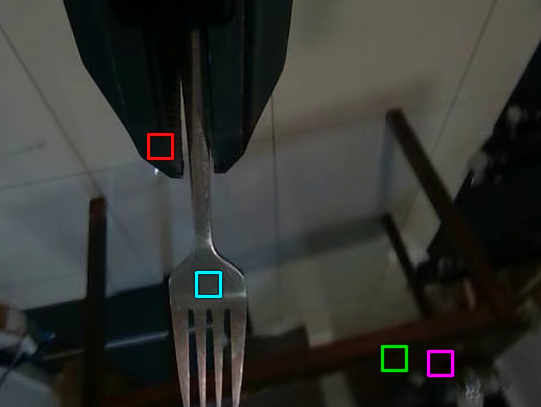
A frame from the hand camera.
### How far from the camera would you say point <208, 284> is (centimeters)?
12.2 centimetres

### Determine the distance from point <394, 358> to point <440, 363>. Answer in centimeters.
17.7 centimetres

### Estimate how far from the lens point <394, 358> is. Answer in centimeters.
89.3 centimetres

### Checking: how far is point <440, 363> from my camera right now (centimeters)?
99.9 centimetres

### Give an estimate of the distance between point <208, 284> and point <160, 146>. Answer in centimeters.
5.0 centimetres

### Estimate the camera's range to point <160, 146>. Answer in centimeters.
8.6 centimetres

